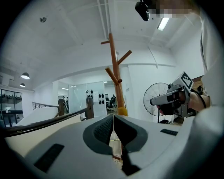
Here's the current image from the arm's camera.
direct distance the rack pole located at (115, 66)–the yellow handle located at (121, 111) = 0.22m
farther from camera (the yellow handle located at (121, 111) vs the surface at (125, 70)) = The surface at (125, 70)
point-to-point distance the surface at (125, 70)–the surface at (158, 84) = 1.23m
